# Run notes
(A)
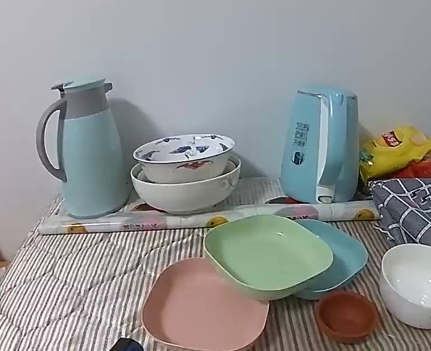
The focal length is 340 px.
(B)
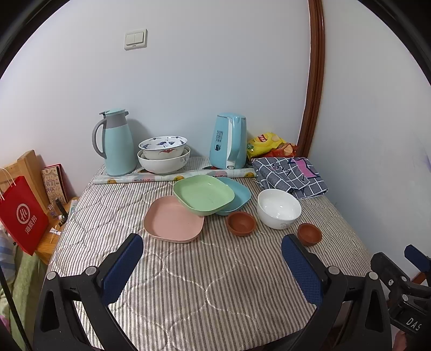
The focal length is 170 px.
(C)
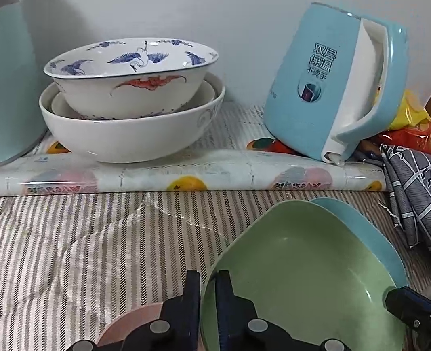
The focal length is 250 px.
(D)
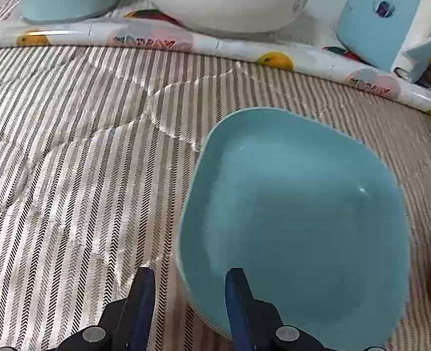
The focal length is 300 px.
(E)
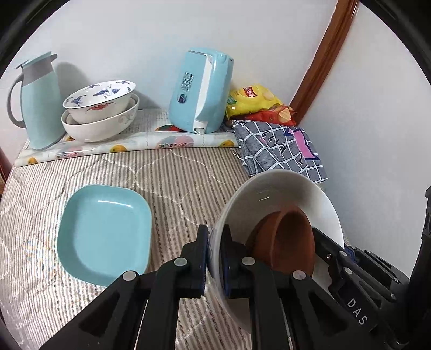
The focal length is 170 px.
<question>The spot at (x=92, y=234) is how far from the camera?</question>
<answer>18.8 centimetres</answer>
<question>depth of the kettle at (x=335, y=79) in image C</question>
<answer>24.1 centimetres</answer>
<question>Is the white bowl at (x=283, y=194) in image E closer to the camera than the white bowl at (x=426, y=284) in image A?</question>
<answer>yes</answer>
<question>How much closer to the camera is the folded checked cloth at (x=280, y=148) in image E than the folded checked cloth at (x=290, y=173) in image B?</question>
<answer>17.4 centimetres</answer>
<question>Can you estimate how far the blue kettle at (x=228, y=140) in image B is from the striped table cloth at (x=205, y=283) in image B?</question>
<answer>44.1 centimetres</answer>
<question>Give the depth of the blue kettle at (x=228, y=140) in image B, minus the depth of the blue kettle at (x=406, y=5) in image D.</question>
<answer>28.0 centimetres</answer>
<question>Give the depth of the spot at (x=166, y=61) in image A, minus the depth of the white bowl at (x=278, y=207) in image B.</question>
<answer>20.3 centimetres</answer>
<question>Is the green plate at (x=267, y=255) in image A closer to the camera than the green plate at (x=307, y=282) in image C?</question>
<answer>no</answer>
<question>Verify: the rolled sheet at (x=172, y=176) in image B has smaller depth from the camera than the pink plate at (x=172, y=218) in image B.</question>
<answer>no</answer>
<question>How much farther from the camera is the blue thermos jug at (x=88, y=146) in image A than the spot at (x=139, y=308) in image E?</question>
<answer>51.0 centimetres</answer>
